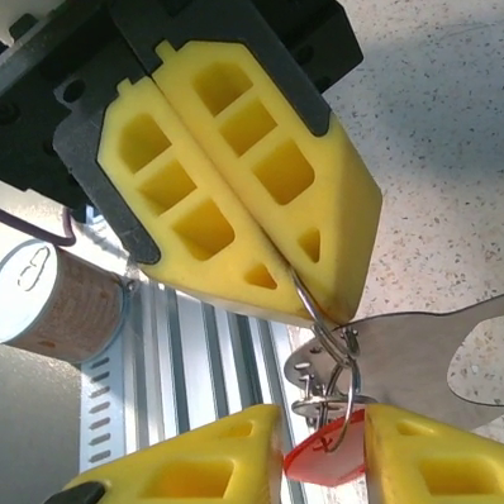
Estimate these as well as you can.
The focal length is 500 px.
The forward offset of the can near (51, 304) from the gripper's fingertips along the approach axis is 19.5 cm.
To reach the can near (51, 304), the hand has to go left.
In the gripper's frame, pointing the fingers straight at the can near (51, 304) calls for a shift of 17.0 cm left and 10.0 cm down.
